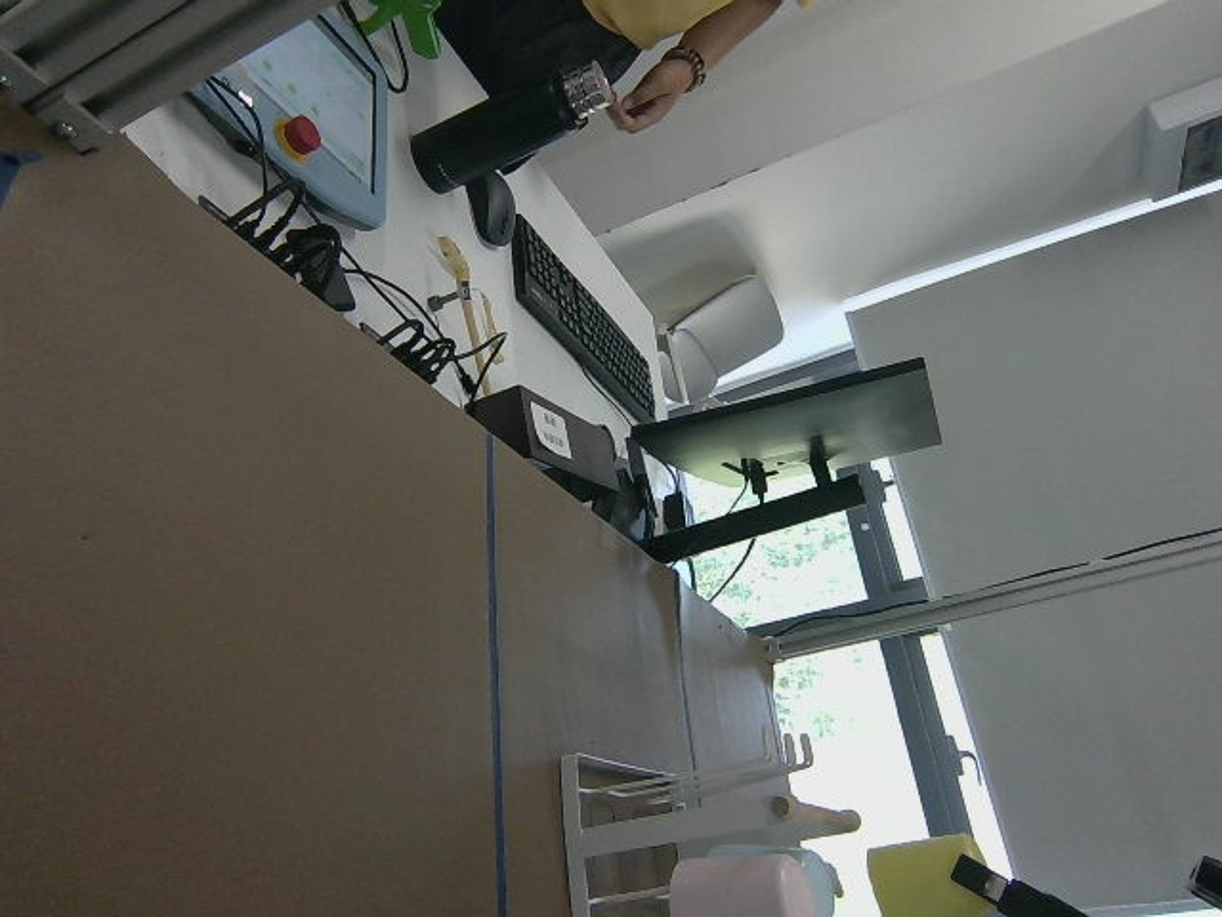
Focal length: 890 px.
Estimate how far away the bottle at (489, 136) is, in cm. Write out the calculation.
Real size ≈ 22.8 cm
Opposite edges: (421, 171), (605, 79)
Apparent size = √((605 - 421)² + (171 - 79)²) = 206 px
Depth = focal length · real size / apparent size = 890 · 22.8 / 206 = 98.5 cm
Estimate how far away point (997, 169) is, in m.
2.286
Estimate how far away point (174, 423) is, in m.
0.437
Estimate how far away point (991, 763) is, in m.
2.221
